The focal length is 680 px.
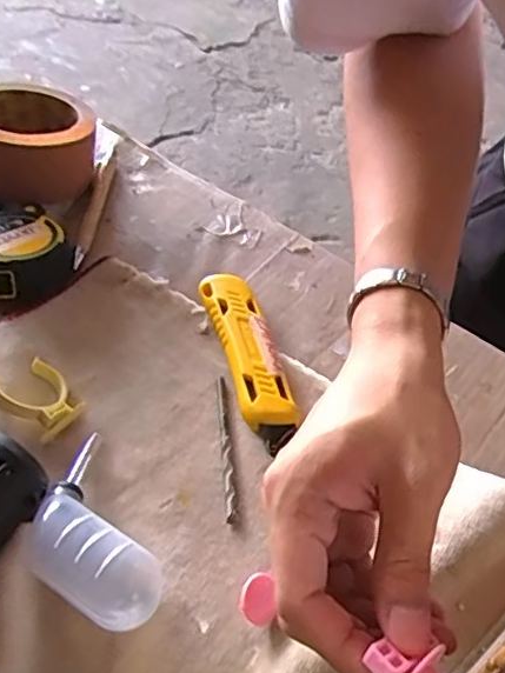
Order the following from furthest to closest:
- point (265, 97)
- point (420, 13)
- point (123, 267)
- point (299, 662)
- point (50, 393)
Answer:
point (265, 97) → point (123, 267) → point (50, 393) → point (420, 13) → point (299, 662)

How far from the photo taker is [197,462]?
0.387 meters

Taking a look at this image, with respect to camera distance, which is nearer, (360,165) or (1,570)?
(1,570)

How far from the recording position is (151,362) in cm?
43.5

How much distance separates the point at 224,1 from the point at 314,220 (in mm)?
1238

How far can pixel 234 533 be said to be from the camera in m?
0.360

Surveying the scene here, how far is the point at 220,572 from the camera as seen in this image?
1.137 feet

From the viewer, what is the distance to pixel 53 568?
12.07 inches

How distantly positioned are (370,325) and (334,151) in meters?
1.677

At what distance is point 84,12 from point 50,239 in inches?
90.67

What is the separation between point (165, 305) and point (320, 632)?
10.65 inches

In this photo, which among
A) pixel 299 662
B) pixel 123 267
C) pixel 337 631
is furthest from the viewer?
pixel 123 267

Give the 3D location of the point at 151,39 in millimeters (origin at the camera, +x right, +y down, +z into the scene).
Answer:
(-337, -994, 2281)

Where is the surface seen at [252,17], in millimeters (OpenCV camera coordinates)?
(1, -1143, 2427)

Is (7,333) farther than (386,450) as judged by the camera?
Yes

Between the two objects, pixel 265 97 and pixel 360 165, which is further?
pixel 265 97

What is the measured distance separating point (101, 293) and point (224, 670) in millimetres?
255

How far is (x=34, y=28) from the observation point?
2.330 meters

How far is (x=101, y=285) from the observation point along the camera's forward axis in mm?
474

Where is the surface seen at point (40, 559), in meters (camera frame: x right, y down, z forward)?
(-0.095, 0.100, 0.310)

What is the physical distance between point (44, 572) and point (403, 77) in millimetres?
310

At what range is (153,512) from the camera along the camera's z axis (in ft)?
1.203

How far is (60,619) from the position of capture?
0.326m
